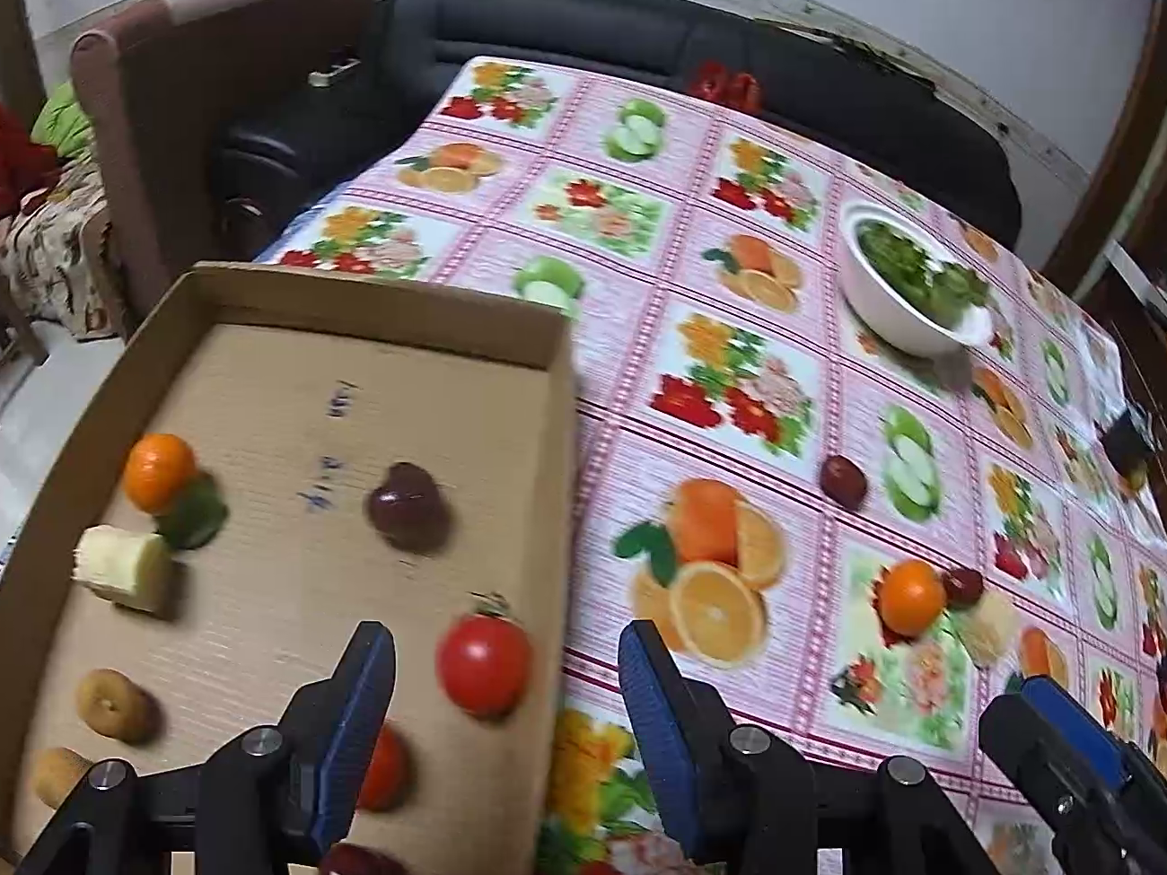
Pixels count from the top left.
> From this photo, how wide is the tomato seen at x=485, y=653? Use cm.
Around 3.3 cm.
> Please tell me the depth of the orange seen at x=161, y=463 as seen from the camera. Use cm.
Around 19.0 cm.
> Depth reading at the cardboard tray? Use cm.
Around 25.8 cm.
